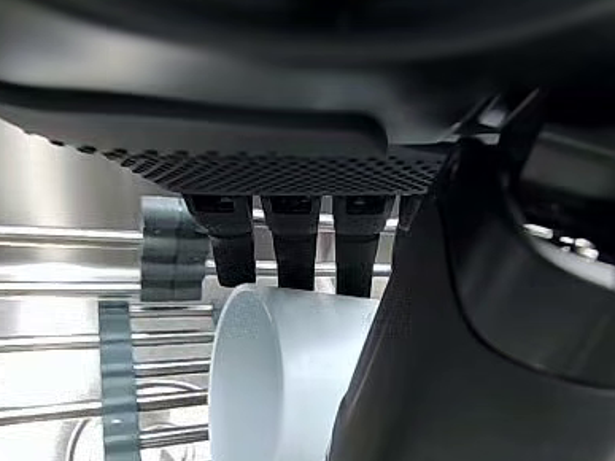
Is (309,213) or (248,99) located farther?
(309,213)

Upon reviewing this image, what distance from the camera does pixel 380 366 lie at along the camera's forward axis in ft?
0.223

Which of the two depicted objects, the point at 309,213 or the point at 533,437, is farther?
the point at 309,213

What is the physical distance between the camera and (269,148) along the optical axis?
72mm

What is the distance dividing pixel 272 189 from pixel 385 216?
0.045 m

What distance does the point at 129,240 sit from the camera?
237 mm

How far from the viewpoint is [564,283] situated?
4.9 centimetres

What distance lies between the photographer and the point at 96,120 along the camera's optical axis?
6.6 centimetres

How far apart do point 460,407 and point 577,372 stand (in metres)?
0.015

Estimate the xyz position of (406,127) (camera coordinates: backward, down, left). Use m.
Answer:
(-0.064, -0.013, -0.013)

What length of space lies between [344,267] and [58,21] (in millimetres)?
119

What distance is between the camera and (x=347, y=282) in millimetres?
164

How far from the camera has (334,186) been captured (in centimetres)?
9.6

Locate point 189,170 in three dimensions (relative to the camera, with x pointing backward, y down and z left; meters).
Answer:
(-0.091, -0.011, 0.021)

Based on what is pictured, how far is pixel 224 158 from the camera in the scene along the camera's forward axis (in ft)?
0.270

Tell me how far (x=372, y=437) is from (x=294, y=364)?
0.208ft

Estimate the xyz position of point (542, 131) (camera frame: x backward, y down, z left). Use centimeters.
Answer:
(-5.2, -1.1, -2.5)

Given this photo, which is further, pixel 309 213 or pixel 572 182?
pixel 309 213

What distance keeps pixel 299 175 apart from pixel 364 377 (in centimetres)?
3.8

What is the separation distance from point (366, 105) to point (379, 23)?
10 millimetres

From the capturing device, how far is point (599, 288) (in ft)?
0.156
